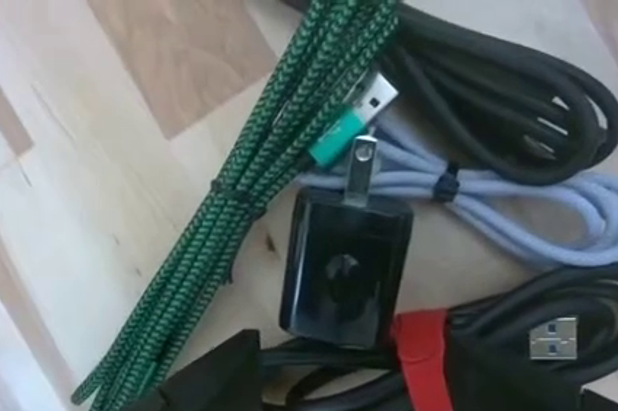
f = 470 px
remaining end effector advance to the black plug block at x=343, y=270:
23 mm
